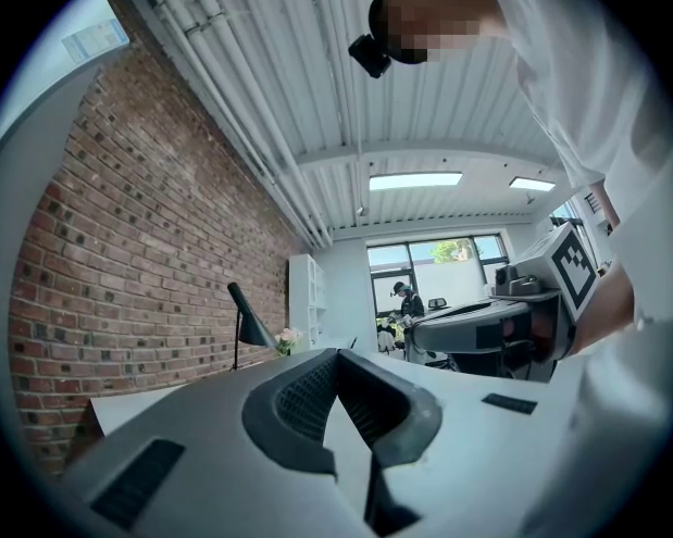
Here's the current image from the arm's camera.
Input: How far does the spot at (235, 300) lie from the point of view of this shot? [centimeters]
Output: That's 59.7 centimeters.
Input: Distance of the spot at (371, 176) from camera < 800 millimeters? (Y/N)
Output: N.
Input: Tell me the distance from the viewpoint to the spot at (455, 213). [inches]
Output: It's about 124.3 inches away.
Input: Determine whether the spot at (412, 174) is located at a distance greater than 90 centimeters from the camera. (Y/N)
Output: Y.
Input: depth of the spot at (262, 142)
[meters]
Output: The depth is 1.148 meters.
